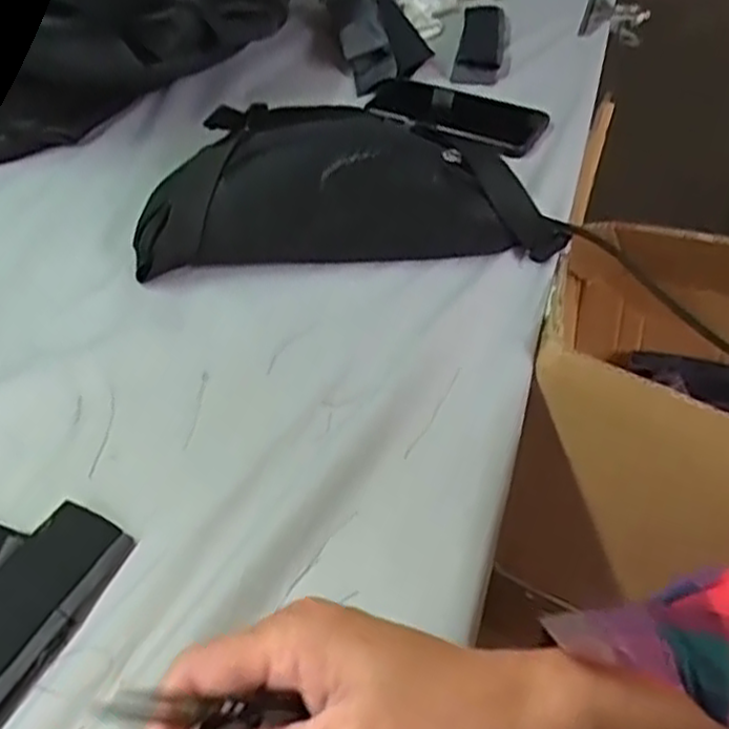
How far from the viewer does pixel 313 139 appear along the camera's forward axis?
0.57 m

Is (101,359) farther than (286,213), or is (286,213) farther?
(286,213)

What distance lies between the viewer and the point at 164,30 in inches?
24.72

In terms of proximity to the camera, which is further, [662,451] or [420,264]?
[420,264]

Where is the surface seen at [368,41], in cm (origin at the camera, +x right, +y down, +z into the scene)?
(0.4, -32.2, 77.0)

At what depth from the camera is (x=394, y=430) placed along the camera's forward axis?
0.47 metres

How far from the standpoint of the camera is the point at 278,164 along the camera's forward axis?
0.57m

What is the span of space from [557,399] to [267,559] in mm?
211

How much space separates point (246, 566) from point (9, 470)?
0.501 ft

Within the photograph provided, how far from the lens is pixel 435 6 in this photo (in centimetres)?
85.5

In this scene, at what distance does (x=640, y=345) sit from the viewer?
3.305 feet

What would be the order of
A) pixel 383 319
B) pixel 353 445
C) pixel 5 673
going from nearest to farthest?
pixel 5 673 → pixel 353 445 → pixel 383 319

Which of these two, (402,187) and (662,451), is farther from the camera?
(402,187)

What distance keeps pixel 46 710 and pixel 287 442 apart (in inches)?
7.25

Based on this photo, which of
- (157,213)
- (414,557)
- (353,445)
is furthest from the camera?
(157,213)

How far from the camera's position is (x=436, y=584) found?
1.348ft

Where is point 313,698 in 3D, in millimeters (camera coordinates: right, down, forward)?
(-16, 107, 248)

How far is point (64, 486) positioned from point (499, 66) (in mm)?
571

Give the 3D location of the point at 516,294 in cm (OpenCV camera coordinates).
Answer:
(10.6, -4.9, 54.2)

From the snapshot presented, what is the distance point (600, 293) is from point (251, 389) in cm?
59.2

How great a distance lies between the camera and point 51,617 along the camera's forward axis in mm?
373

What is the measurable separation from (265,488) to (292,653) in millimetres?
200

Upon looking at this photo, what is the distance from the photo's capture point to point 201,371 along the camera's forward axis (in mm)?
491
